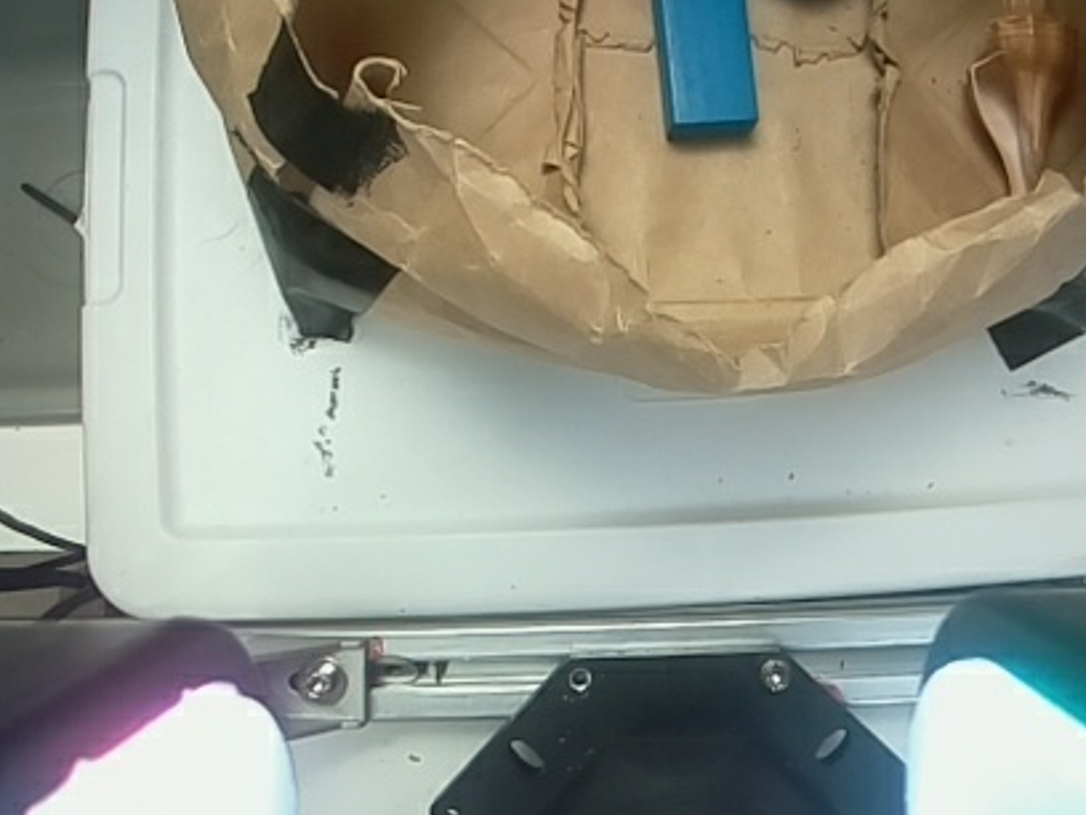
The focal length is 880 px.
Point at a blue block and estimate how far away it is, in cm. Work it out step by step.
Position in the image: (704, 41)
Edge pixels: (658, 48), (751, 39)
Apparent size = sqrt((751 - 658)^2 + (48 - 39)^2) = 93 px
Physical size ≈ 3.1 cm
Depth = focal length * physical size / apparent size = 880 * 3.1 / 93 = 29.3 cm
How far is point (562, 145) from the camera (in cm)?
29.8
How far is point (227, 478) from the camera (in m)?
0.294
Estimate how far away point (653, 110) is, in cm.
30.2
